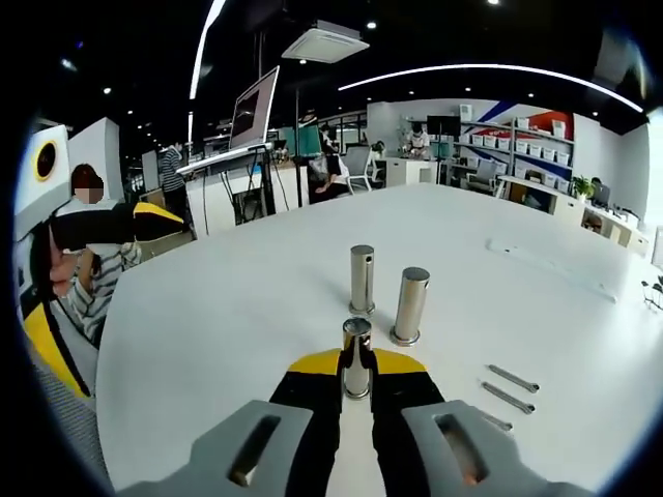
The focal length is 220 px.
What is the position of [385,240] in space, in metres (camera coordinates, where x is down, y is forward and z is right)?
(-0.022, 0.356, 0.068)

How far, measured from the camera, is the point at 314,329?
18.6 cm

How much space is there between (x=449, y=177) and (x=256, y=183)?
4349 millimetres

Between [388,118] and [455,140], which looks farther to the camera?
[388,118]

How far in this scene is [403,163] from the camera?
3032mm

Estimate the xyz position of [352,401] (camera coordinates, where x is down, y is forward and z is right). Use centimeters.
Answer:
(9.8, 12.4, 0.5)

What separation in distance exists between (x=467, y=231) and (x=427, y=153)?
155.78 inches

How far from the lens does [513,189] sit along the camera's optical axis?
3317 mm

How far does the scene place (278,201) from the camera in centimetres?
186.6

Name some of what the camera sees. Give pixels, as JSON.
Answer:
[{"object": "seated person", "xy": [88, 259]}]

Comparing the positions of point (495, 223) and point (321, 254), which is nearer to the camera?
point (321, 254)

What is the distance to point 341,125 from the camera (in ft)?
17.410

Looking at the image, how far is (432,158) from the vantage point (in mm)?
3608

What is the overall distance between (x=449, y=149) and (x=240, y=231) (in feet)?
13.541

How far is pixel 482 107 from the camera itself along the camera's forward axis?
11.511ft

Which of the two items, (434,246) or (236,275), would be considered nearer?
(236,275)

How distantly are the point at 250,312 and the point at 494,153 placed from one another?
206.24 inches

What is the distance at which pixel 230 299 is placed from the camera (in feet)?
0.730
